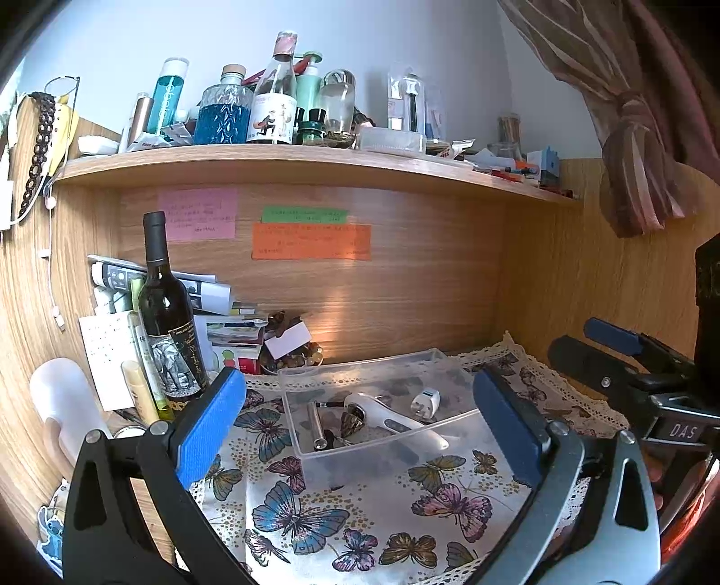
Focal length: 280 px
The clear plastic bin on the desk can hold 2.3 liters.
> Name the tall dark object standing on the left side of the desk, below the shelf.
Bottle
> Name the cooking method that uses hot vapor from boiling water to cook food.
Steaming
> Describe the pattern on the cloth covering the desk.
Colorful butterflies on white
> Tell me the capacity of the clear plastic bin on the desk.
The clear plastic bin can hold 2.3 liters.
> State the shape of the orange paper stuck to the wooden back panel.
Rectangular
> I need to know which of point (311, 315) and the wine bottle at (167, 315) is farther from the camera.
Point (311, 315).
